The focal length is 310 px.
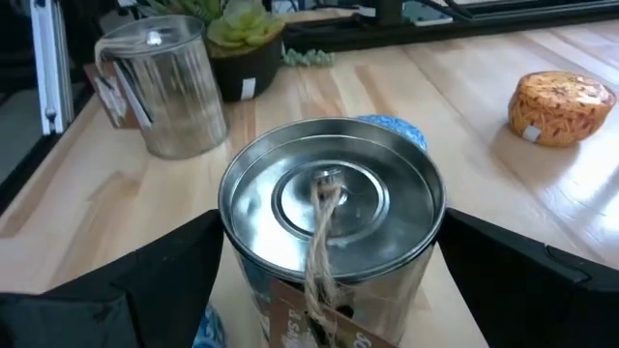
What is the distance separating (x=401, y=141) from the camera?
0.118 metres

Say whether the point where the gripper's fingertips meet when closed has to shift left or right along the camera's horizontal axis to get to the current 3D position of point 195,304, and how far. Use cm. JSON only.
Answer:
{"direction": "left", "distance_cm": 4.1}

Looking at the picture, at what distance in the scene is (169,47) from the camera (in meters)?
0.214

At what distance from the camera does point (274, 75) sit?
1.096 feet

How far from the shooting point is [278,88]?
13.48 inches

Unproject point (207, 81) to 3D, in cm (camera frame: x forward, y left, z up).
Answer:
(24.3, 7.8, 7.1)

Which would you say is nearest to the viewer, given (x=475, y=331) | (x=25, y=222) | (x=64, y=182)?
(x=475, y=331)

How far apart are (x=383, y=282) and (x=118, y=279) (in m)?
0.066

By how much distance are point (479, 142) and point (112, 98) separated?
285 mm

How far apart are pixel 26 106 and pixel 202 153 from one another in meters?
0.246

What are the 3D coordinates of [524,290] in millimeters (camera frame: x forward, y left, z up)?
(71, -50, -27)

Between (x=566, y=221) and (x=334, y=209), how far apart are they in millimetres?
176

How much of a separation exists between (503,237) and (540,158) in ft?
0.659

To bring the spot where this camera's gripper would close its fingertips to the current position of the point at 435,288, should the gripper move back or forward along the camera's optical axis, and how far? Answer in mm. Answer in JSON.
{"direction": "forward", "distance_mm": 58}

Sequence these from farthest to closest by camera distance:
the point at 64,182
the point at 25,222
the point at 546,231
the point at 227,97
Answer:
the point at 227,97 > the point at 64,182 > the point at 25,222 > the point at 546,231

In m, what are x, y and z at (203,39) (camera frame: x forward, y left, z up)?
(0.235, 0.079, 0.101)

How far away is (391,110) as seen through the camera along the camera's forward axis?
29.6 centimetres

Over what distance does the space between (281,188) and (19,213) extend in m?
0.233

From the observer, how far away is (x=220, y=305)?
16.7 cm

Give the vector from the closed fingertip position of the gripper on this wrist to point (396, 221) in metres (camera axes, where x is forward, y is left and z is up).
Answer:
(-0.010, -0.017, 0.003)

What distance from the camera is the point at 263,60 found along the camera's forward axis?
300 mm

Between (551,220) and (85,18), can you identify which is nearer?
(551,220)

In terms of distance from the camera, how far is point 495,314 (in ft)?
0.265

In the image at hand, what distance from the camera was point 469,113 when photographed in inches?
11.22

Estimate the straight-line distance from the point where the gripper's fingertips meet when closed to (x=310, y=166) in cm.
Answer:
2.5

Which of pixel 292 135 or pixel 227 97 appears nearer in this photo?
pixel 292 135

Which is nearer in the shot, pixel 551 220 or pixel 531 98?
pixel 551 220
